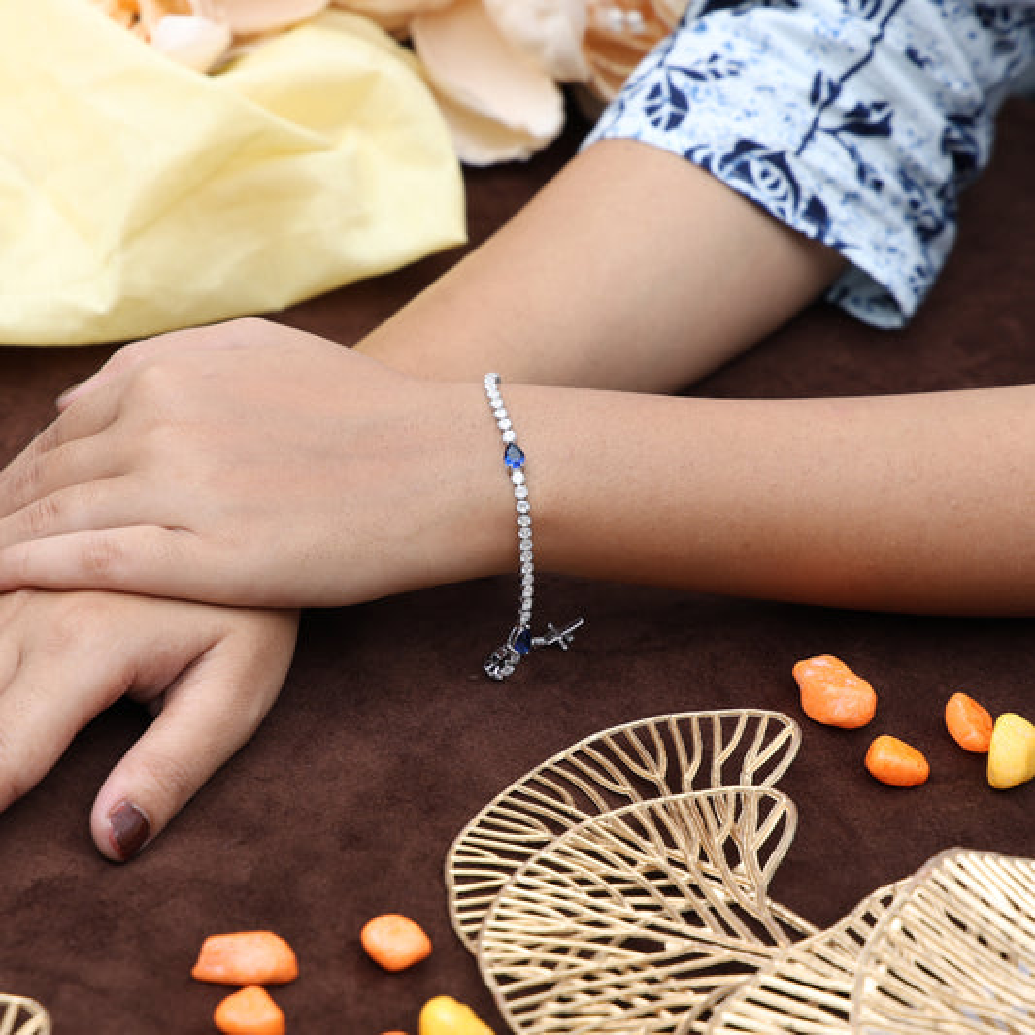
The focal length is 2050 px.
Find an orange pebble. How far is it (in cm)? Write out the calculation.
Pixel: (245, 958)
Edge pixels: (195, 964), (296, 960)
Apparent span = sqrt((296 - 195)^2 + (964 - 960)^2) = 101 px
Real span ≈ 2.2 cm
Distance from the camera = focal length * real span / apparent span = 2050 * 2.2 / 101 = 44.7 cm
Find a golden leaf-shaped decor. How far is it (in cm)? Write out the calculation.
Pixel: (608, 791)
Edge pixels: (445, 868), (779, 713)
Apparent span = sqrt((779 - 445)^2 + (868 - 713)^2) = 368 px
Real span ≈ 8.8 cm
Distance from the camera = focal length * real span / apparent span = 2050 * 8.8 / 368 = 49.0 cm
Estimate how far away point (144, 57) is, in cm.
59.0
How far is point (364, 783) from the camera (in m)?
0.491
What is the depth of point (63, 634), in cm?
48.9
